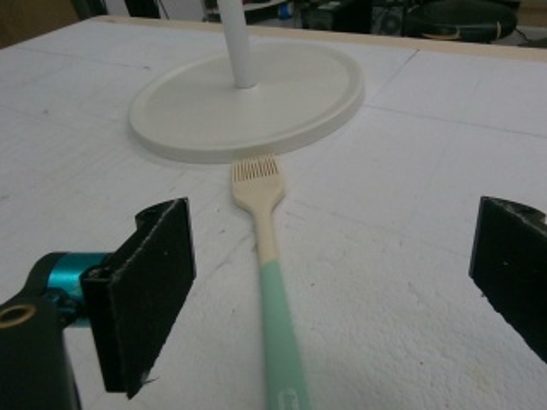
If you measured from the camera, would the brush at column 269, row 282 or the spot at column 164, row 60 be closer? brush at column 269, row 282
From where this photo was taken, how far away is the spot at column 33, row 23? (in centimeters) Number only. 129.3
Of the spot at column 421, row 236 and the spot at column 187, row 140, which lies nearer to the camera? spot at column 421, row 236
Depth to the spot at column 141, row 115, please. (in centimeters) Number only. 31.7
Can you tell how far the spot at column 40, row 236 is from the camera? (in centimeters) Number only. 23.5
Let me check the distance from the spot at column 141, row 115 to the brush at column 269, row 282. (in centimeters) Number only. 20.9
